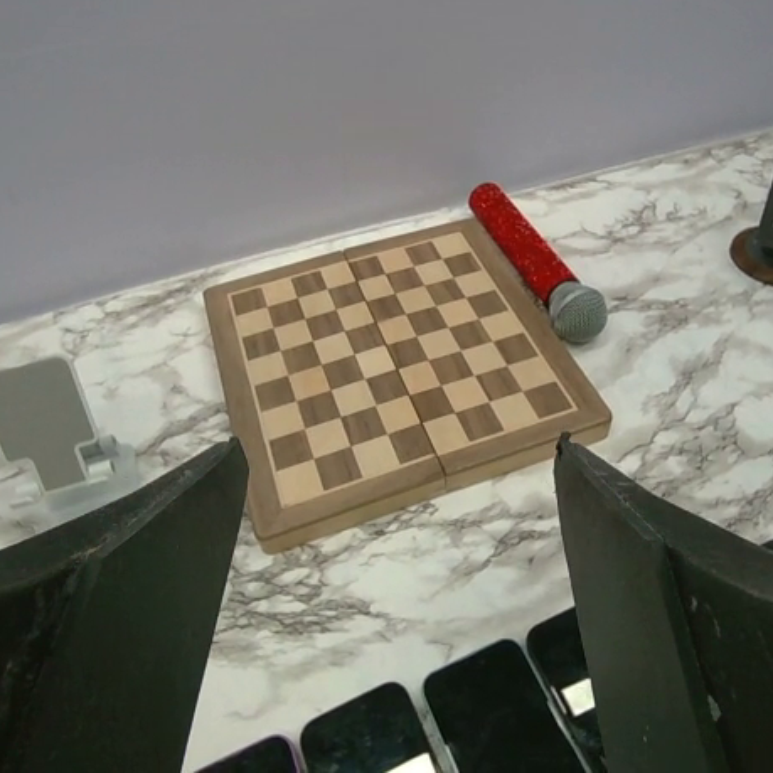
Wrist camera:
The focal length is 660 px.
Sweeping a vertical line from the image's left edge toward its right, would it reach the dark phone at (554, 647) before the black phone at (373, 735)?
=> no
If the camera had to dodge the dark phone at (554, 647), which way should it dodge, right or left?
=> left
